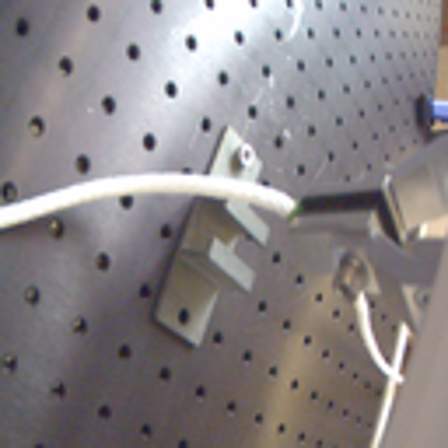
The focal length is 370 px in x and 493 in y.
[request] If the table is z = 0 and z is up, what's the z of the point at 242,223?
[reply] It's 2.9 cm up.
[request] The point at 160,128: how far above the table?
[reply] Its height is 0.0 cm.
